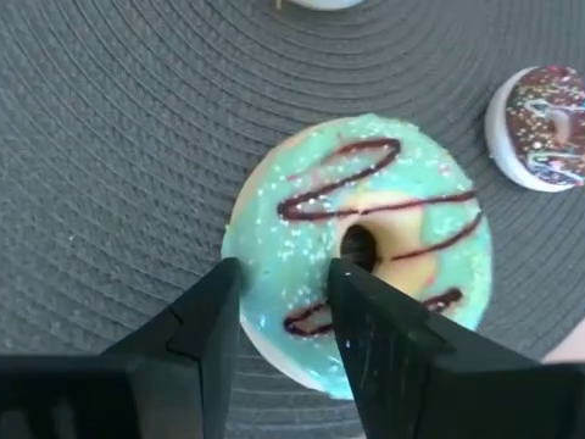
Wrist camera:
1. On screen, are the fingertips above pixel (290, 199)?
No.
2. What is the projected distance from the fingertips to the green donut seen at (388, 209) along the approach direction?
0.3 inches from the fingertips.
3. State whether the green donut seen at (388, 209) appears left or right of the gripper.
I'd say right.
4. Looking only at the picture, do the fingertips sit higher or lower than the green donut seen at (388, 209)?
The fingertips are lower in the picture.
